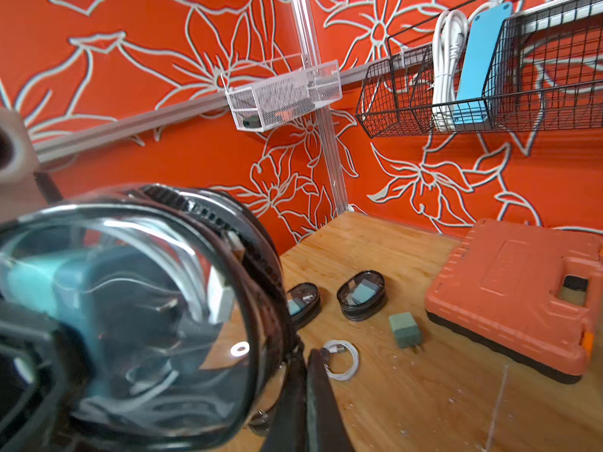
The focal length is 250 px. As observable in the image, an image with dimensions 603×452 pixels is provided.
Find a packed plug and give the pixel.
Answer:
(43, 273)

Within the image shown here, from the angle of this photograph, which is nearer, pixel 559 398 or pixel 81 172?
pixel 559 398

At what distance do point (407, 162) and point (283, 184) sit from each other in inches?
14.18

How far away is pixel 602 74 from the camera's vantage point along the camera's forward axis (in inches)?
13.43

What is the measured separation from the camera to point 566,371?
0.299m

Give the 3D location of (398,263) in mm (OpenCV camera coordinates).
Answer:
(228, 82, 588)

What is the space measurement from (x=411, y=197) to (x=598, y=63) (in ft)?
1.293

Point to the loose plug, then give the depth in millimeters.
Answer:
(403, 330), 413 millimeters

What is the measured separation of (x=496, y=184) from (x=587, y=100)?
7.32 inches

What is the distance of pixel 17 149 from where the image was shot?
0.393ft

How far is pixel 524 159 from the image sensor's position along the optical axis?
1.505 feet

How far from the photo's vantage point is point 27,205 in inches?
4.98

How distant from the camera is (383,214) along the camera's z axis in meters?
0.805

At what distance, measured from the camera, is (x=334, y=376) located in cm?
40.6

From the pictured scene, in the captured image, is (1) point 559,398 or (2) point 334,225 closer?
(1) point 559,398

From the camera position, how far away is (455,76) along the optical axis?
41.3cm

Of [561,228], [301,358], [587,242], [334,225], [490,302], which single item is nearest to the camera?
[301,358]

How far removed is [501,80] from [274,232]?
0.619 metres

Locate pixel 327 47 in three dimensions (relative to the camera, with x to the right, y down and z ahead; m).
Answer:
(0.073, -0.456, 0.680)
